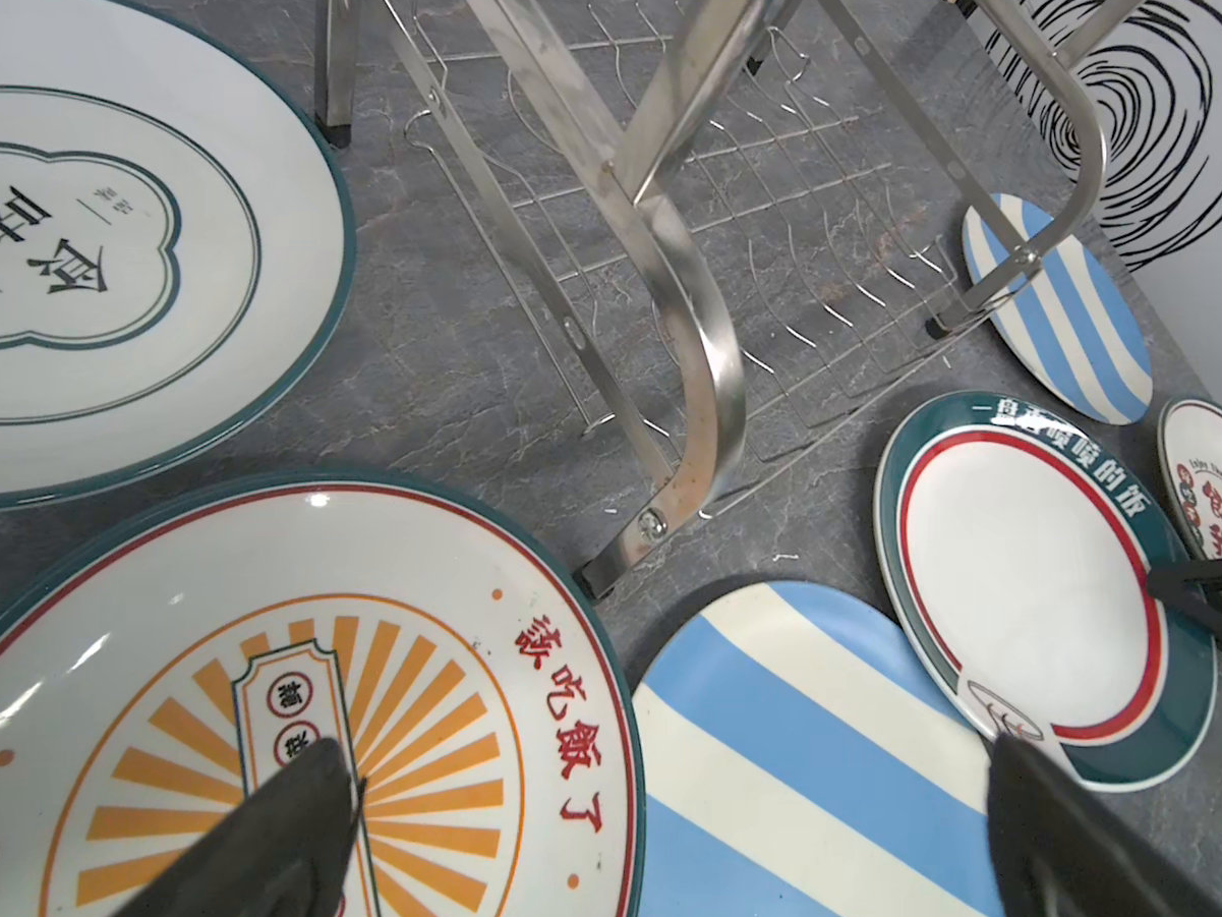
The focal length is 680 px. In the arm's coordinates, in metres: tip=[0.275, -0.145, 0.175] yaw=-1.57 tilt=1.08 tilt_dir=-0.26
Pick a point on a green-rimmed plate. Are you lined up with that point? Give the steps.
Green-rimmed plate: pixel (1022, 531)
Spot straight below the gripper: (440, 810)
Gap right in the picture ≈ 0.312 m
Gap up in the picture ≈ 0.133 m
Picture right, in the arm's axes = (cos(yaw), sin(yaw)) = (cos(-1.57), sin(-1.57)) = (0.001, -1.000)
Picture up, in the arm's axes = (-sin(yaw), cos(yaw)) = (1.000, 0.001)
Move = gap right * picture right + gap up * picture up = 0.312 * (0.001, -1.000) + 0.133 * (1.000, 0.001) = (0.133, -0.312) m
New position = tip + move = (0.275, -0.145) + (0.133, -0.312) = (0.408, -0.457) m
Length of the move = sqrt(0.133^2 + (-0.312)^2) = 0.339 m
Lined up (within 0.02 m)? 0.339 >= 0.02, so no
